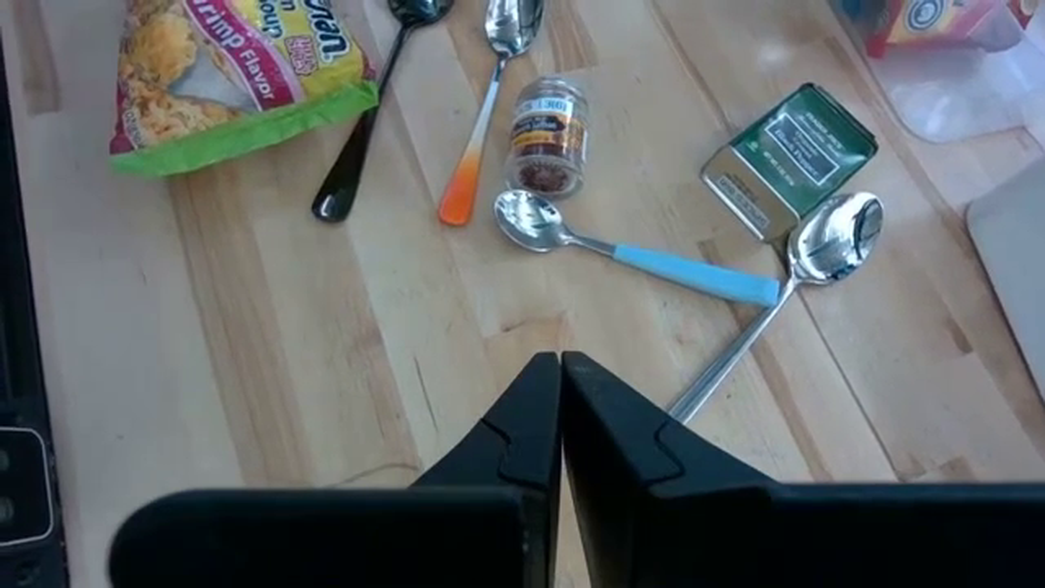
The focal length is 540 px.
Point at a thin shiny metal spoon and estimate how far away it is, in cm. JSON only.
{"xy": [833, 239], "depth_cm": 28.5}
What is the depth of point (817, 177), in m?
0.286
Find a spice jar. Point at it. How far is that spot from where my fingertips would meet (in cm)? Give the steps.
Where the fingertips would meet: at (572, 383), depth ≈ 10.9 cm
Spice jar: at (549, 128), depth ≈ 26.0 cm
Forward = object depth - fingertip depth = 26.0 - 10.9 = 15.1 cm
Right of the fingertips ≈ 0.3 cm
Down from the fingertips ≈ -9.9 cm
Straight-line distance = √(forward² + right² + down²) = √(15.1² + 0.3² + (-9.9)²) = 18.1 cm
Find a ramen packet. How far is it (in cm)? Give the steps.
Pixel: (245, 71)
Opposite edges: (118, 88), (374, 88)
Size in the image = 374 - 118 = 256 px
True size ≈ 11.1 cm
Depth = focal length × true size / size in the image = 540 × 11.1 / 256 = 23.4 cm
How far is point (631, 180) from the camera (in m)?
0.304
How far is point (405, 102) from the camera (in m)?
0.300
